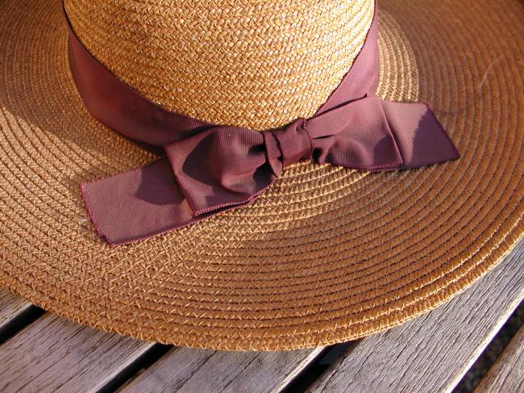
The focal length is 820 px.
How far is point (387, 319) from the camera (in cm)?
39.8
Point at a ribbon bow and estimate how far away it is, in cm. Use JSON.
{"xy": [243, 152], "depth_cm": 41.7}
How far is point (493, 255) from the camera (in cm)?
41.8
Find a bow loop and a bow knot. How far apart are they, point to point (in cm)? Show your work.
Bow loop: pixel (220, 167), depth ~ 41.6 cm
Bow knot: pixel (288, 145), depth ~ 42.0 cm
Difference across the image ~ 3.6 cm
Depth difference = 42.0 - 41.6 = 0.4 cm
Straight-line distance = sqrt(difference across the image**2 + depth difference**2) = sqrt(3.6**2 + 0.4**2) = 3.6 cm
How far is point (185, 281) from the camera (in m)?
0.409
